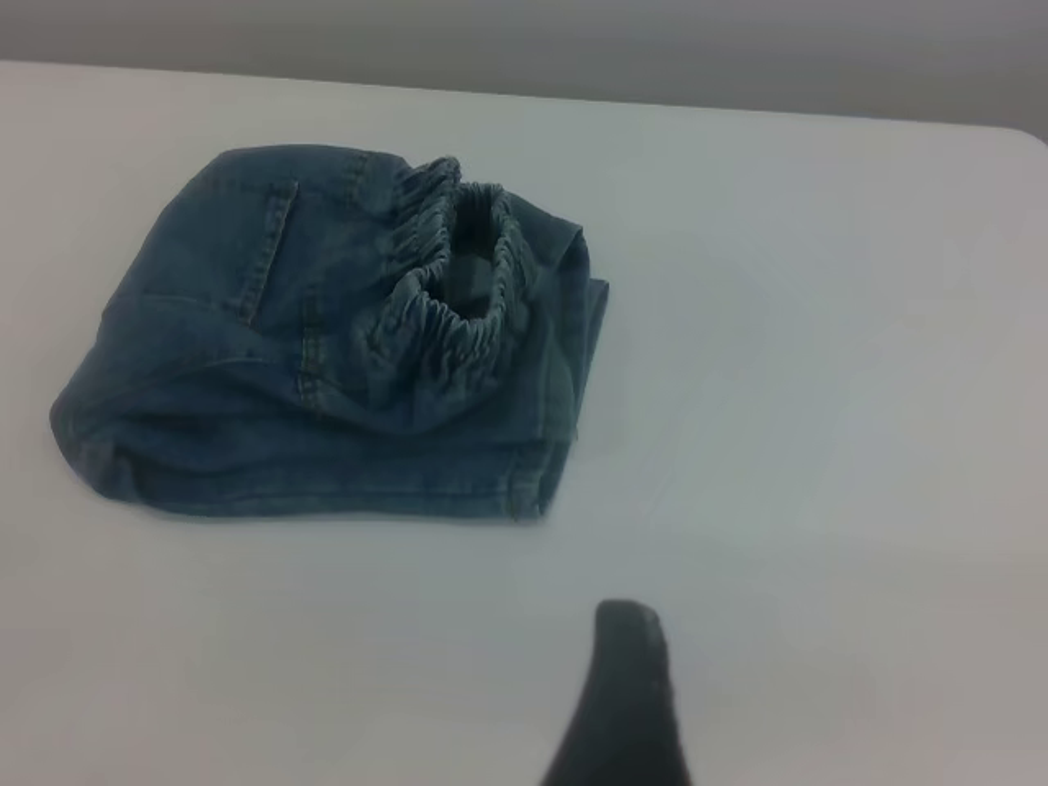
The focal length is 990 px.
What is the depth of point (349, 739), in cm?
42.8
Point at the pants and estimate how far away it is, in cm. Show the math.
Position in the image: (328, 344)
Edges: (98, 328), (596, 336)
Size in pixels = sqrt((596 - 98)^2 + (336 - 328)^2) = 498 px
True size: about 27.5 cm
Distance = focal length * true size / size in pixels = 990 * 27.5 / 498 = 54.7 cm
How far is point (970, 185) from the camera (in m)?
0.669
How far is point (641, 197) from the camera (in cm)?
67.3
